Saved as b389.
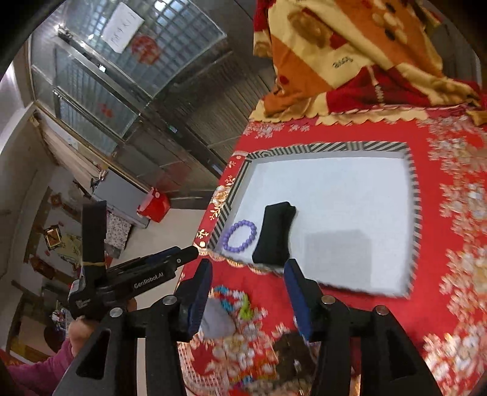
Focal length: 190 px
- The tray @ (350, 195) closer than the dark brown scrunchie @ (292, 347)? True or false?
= false
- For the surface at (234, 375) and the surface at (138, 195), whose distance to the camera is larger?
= surface at (138, 195)
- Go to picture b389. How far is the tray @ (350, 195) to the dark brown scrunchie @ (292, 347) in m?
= 0.235
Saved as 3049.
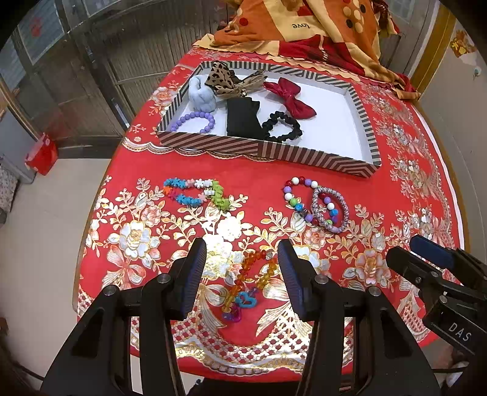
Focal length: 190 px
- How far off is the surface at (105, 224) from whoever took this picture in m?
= 0.212
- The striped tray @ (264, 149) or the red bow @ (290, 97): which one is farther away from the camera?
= red bow
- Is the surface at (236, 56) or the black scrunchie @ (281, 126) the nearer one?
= black scrunchie @ (281, 126)
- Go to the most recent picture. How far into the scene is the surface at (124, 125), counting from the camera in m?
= 1.088
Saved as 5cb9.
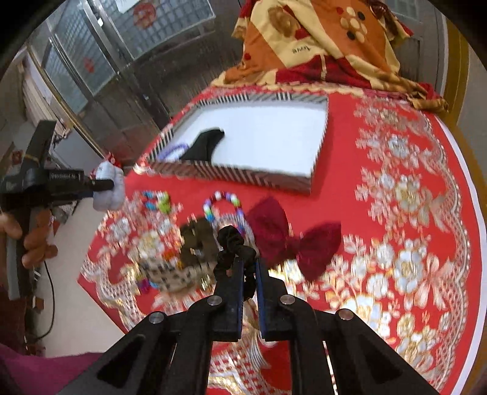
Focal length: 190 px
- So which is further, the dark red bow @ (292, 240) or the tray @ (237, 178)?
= tray
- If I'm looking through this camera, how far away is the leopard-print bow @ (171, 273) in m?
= 0.200
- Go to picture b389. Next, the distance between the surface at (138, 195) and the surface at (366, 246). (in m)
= 2.896
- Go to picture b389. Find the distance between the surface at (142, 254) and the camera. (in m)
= 2.326
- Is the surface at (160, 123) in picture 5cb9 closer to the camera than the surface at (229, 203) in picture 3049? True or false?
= false
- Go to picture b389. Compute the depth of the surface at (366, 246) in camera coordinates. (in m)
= 0.214
